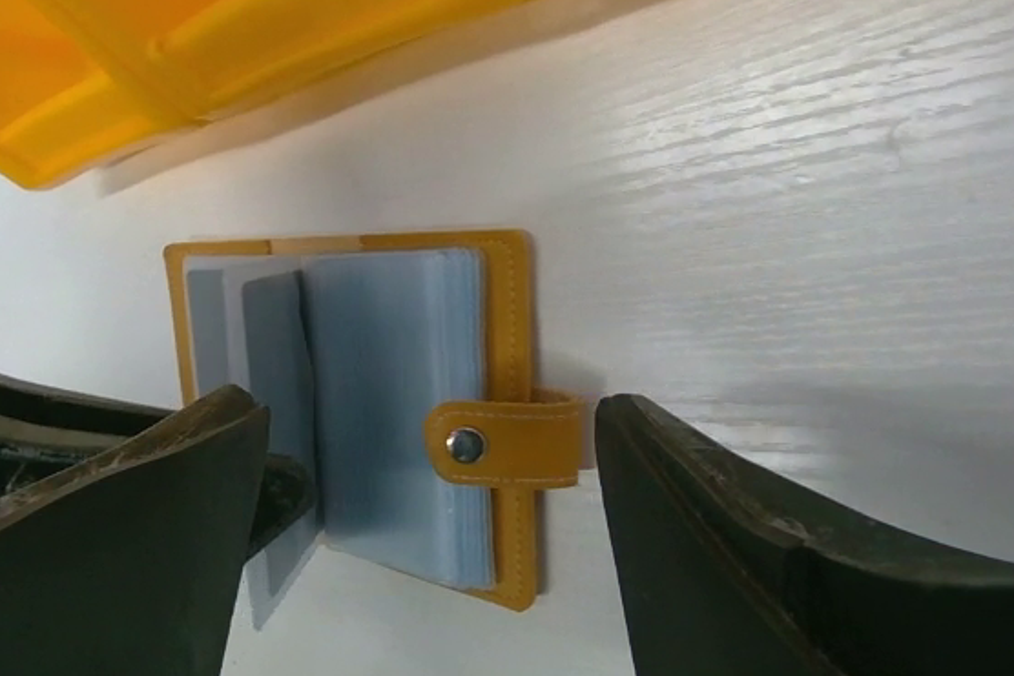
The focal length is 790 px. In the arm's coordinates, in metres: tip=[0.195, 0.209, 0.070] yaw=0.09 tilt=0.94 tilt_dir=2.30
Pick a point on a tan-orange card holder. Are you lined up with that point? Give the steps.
Tan-orange card holder: pixel (524, 419)
Spot straight below the gripper: (592, 356)
Gap right in the picture ≈ -0.009 m
Gap up in the picture ≈ -0.014 m
Picture right, in the arm's axes = (cos(yaw), sin(yaw)) = (cos(0.09), sin(0.09)) = (0.996, 0.090)
Picture up, in the arm's axes = (-sin(yaw), cos(yaw)) = (-0.090, 0.996)
Move = gap right · picture right + gap up · picture up = -0.009 · (0.996, 0.090) + (-0.014) · (-0.090, 0.996) = (-0.008, -0.015) m
New position = tip + move = (0.195, 0.209) + (-0.008, -0.015) = (0.187, 0.194) m
Distance to move = √((-0.008)² + (-0.015)²) = 0.017 m
Lined up (within 0.02 m)? 0.017 < 0.02, so yes
